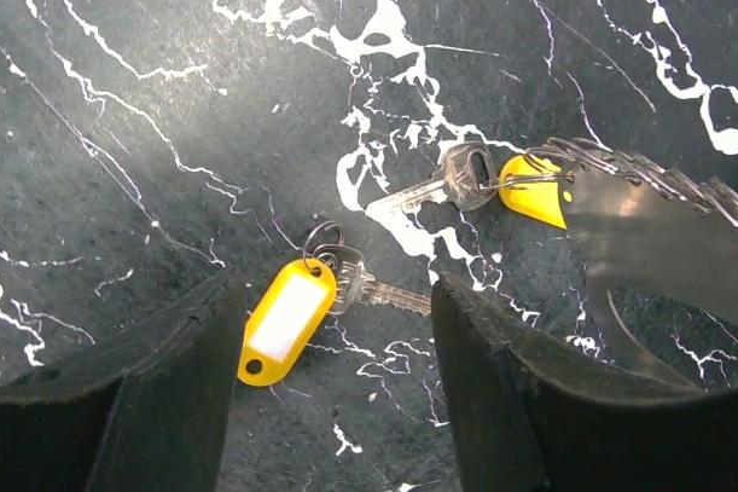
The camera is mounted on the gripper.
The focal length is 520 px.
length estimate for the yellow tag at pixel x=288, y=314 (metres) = 0.049
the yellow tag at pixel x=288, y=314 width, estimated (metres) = 0.021
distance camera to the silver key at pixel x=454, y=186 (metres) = 0.194
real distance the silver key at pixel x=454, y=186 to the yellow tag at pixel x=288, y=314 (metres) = 0.077
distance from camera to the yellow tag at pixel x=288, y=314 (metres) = 0.177
